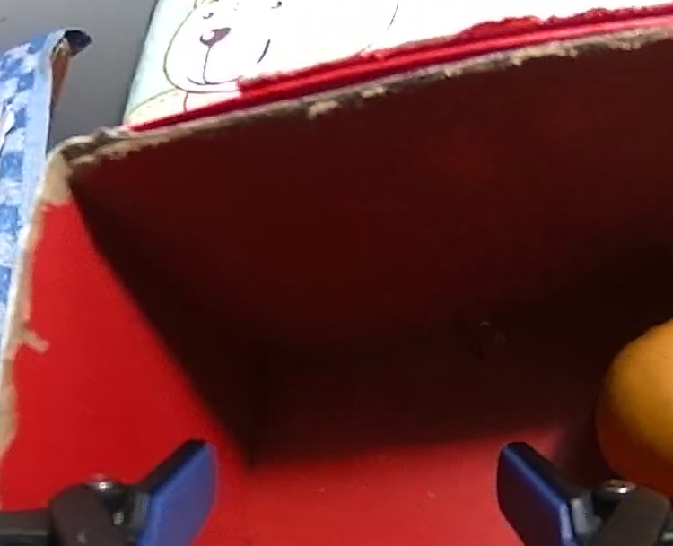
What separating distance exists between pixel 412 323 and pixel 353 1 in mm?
217

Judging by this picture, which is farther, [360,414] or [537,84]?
[360,414]

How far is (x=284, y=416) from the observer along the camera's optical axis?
0.243 m

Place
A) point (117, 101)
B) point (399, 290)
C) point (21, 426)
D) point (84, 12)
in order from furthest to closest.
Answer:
point (117, 101)
point (84, 12)
point (399, 290)
point (21, 426)

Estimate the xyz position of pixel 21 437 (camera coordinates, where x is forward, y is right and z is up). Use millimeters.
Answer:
(125, -66, -34)

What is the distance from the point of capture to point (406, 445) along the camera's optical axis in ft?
0.735

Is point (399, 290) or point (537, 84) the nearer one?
point (537, 84)

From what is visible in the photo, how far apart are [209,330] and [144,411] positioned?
50mm

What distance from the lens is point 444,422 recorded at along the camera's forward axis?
22.4 centimetres

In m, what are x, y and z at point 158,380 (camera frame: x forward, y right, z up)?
(0.185, -0.051, -0.031)

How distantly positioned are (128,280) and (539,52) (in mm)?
121

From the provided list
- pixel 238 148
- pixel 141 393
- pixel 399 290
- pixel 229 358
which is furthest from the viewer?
pixel 229 358

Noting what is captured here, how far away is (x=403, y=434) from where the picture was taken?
0.226 m

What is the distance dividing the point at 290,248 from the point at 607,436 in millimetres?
105

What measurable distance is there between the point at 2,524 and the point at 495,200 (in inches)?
5.39

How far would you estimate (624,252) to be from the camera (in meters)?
0.193

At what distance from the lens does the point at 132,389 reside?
17.2cm

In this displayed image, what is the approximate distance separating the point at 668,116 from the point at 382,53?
0.070 metres

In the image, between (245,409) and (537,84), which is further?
(245,409)

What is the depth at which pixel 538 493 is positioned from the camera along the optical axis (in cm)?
11.0

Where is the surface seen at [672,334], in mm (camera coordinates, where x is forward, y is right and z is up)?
(165, 91, -16)

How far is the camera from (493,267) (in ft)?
0.652

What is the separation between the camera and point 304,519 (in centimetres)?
22.1
